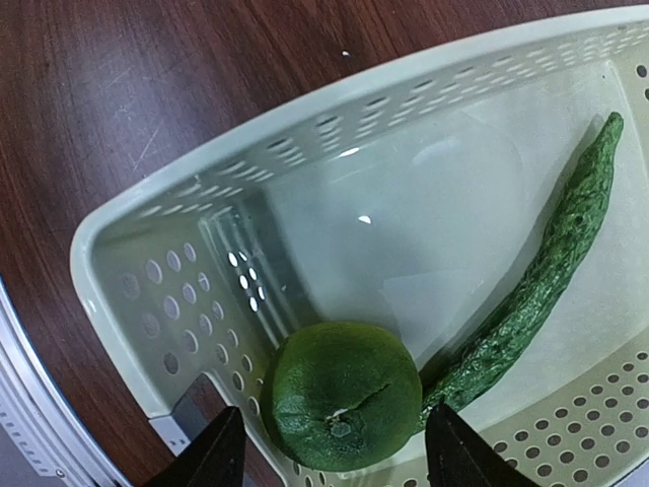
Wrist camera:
**Question:** Measure the straight-line distance from the long bumpy cucumber @ [548, 294] to pixel [587, 107]. I need it in metres.
**Answer:** Estimated: 0.114 m.

**Question:** Compare the depth of pixel [490, 277] and the round green pepper @ [344, 397]. Which is farther?
**Answer:** Pixel [490, 277], I'd say.

**Question:** Depth estimate for the long bumpy cucumber @ [548, 294], please. I need it in metres.
**Answer:** Estimated at 0.142 m.

